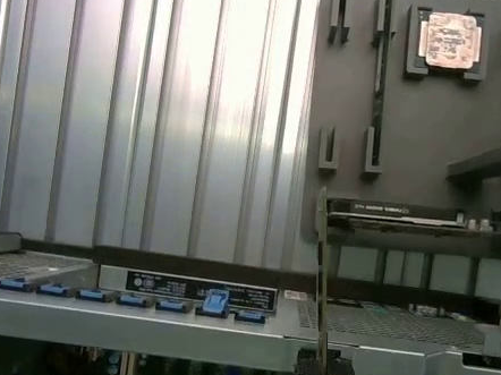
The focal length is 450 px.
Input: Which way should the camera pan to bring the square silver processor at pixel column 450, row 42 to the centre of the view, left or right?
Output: right
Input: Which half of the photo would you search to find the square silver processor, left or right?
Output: right
